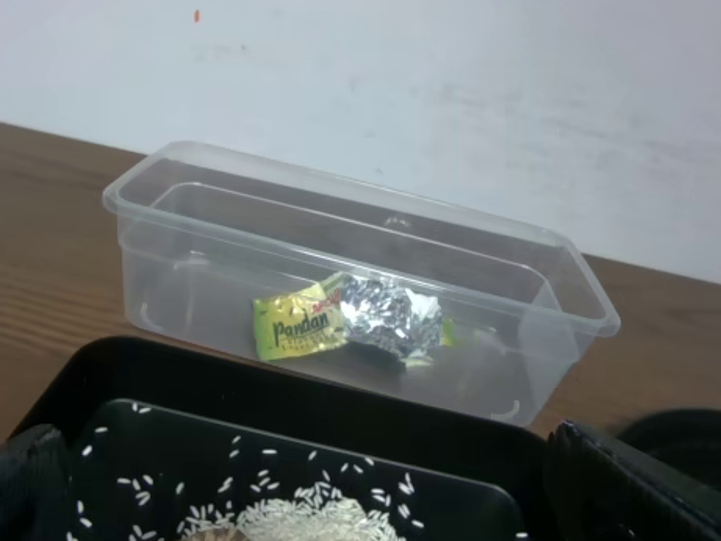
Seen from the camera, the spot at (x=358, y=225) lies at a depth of 41.5 centimetres.
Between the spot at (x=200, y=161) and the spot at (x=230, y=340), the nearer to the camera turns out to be the spot at (x=230, y=340).
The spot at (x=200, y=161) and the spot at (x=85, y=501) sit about 26.2 centimetres from each other.
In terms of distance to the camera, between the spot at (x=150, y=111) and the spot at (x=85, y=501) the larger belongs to the spot at (x=150, y=111).
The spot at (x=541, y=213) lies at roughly 63.3 centimetres from the camera.
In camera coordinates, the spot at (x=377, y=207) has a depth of 40.8 centimetres.
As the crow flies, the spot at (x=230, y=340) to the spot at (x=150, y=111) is 37.2 centimetres.
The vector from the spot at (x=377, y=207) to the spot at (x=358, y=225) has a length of 2.2 centimetres.
